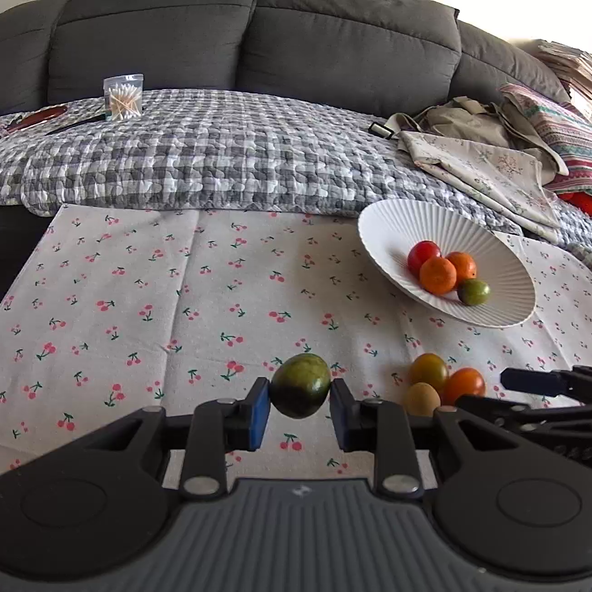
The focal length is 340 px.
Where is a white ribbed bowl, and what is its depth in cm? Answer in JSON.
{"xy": [392, 225], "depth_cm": 37.7}
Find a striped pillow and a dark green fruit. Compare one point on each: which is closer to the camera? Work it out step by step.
Striped pillow: at (564, 134), depth ≈ 53.0 cm
Dark green fruit: at (301, 383), depth ≈ 14.0 cm
Depths: 14.0 < 53.0
Closer to the camera: dark green fruit
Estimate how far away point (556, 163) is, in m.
0.51
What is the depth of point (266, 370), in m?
0.25
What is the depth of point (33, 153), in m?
0.34
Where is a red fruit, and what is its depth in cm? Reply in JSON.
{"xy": [425, 249], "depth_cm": 33.1}
